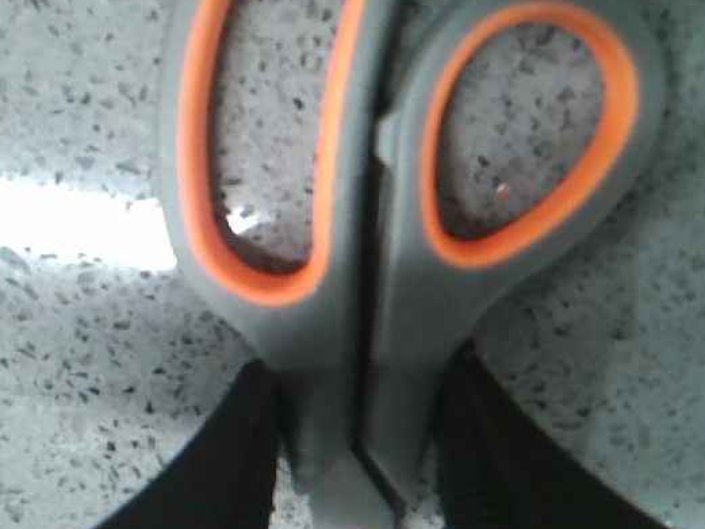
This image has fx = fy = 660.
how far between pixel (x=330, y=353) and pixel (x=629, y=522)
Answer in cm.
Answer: 5.8
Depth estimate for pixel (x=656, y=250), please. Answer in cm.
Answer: 12.0
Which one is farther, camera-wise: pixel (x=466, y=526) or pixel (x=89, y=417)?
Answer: pixel (x=89, y=417)
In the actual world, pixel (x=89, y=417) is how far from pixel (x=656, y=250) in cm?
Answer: 11.0
